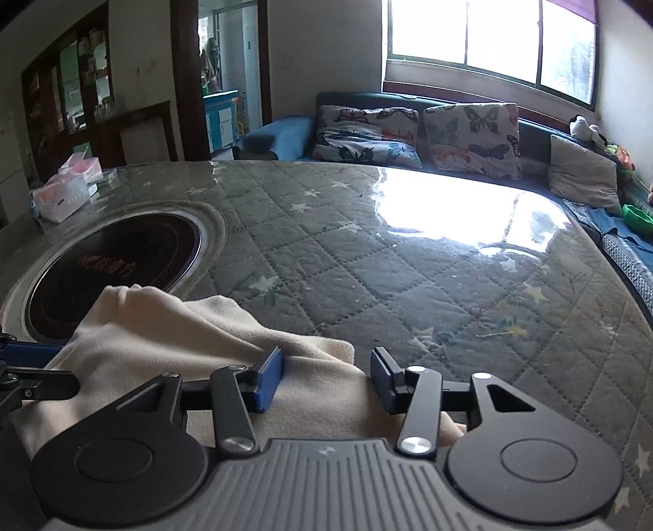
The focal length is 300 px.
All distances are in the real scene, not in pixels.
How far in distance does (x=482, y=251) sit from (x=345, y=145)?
4.558ft

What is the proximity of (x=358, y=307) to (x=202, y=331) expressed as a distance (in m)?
0.11

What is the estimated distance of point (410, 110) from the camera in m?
1.53

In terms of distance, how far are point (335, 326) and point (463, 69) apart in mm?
2609

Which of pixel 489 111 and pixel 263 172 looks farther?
pixel 489 111

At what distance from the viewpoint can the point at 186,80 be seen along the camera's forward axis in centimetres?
183.2

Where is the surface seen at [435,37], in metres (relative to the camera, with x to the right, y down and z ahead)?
(0.891, -2.049, 1.769)

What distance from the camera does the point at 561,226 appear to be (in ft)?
1.09

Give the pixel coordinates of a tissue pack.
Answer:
(65, 192)

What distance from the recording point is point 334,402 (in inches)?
4.85

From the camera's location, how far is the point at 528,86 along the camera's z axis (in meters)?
1.68

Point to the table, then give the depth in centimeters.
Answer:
(408,265), 25.6 centimeters

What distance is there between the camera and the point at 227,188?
15.82 inches

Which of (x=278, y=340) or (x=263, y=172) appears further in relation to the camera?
(x=263, y=172)

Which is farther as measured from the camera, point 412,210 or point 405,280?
point 412,210

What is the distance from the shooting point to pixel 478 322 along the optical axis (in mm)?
202

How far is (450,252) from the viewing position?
27.2 cm

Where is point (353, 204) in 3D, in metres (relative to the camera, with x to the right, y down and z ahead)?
(0.030, -0.096, 0.353)

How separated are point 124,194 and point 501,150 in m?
1.81
